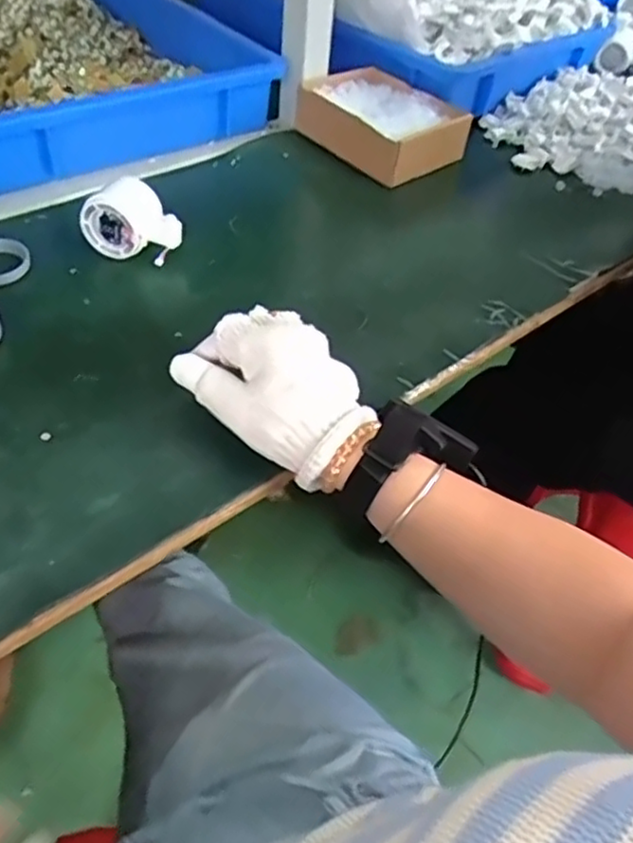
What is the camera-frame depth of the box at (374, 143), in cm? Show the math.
Opposite edges: (302, 84), (459, 160)
Real span across the line of sight ≈ 20.8 cm
Span in the image = sqrt((459 - 302)^2 + (160 - 84)^2) = 174 px
Focal length ≈ 670 px
Depth = focal length * real span / span in the image = 670 * 20.8 / 174 = 80.1 cm
